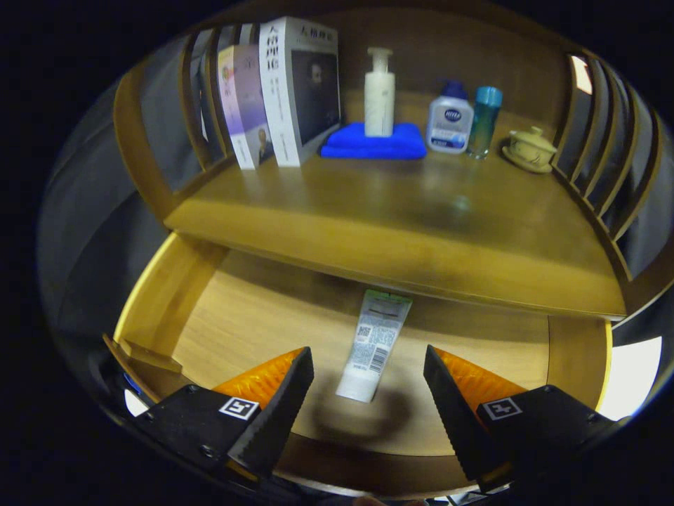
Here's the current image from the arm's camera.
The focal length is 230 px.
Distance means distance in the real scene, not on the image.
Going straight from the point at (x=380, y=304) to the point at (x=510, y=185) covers 23.6 centimeters.
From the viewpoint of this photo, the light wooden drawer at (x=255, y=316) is 26.9 centimeters away.
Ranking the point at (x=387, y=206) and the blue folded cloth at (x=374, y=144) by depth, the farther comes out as the blue folded cloth at (x=374, y=144).
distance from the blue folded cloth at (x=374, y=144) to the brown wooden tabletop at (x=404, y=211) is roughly 13.7 centimeters
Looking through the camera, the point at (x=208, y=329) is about 26.1 centimeters away.
